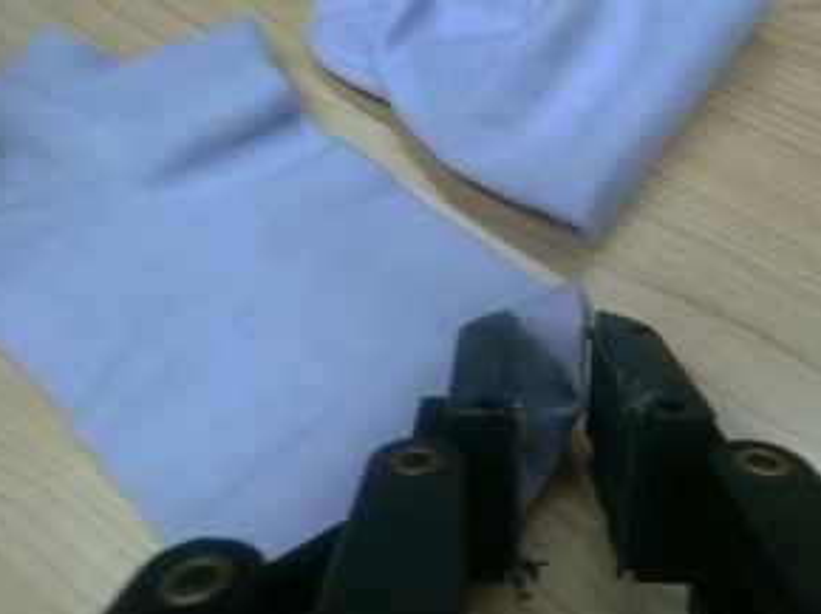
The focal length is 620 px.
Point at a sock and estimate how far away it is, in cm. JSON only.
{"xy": [216, 278], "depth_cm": 13.0}
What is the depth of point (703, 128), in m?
0.144
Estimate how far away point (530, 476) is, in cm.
9.9
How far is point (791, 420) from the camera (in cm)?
11.9
